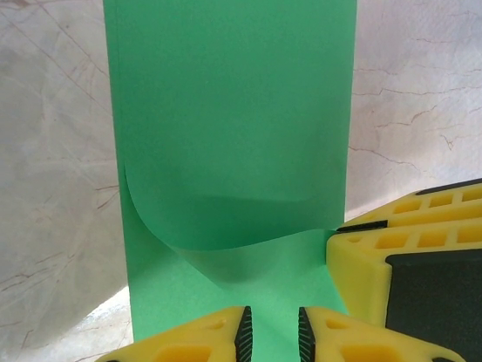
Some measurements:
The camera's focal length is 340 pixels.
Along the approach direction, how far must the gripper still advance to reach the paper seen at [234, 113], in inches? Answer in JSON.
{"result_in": 1.8}
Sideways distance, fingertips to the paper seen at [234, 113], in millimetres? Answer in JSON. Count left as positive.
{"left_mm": 13}
